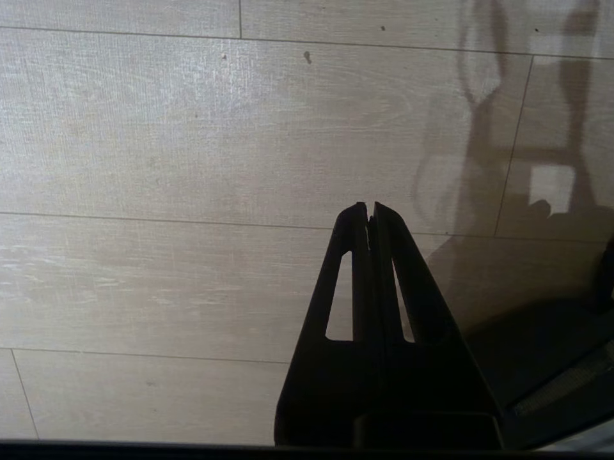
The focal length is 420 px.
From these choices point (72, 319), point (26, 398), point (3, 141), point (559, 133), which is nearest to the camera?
point (559, 133)

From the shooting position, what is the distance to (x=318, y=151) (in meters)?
0.445

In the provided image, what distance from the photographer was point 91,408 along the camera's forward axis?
1.998ft

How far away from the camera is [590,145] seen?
421mm

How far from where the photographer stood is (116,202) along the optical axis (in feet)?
1.588

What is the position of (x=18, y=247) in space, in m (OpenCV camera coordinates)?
(-0.344, 0.021, 0.516)

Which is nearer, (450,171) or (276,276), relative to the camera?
(450,171)

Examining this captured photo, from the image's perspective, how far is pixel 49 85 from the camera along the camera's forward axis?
0.440 metres

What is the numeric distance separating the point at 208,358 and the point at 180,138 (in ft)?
0.949

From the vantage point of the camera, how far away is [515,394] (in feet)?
1.062

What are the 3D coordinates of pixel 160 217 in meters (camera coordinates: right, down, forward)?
(-0.165, -0.014, 0.487)

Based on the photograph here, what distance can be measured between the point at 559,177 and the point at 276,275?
33.8cm

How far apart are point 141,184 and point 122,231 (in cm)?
6.5

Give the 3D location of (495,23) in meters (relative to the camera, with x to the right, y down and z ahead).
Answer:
(0.180, -0.197, 0.385)

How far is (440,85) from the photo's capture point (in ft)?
1.346

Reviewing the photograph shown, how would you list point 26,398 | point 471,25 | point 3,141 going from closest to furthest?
point 471,25, point 3,141, point 26,398

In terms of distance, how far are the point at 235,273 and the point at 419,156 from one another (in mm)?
253

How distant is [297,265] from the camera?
498 mm

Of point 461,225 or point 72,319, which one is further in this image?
point 72,319

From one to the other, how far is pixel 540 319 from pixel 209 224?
1.319 feet

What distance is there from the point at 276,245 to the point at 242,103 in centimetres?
16.1

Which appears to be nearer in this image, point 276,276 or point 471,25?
point 471,25

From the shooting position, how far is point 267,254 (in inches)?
19.51
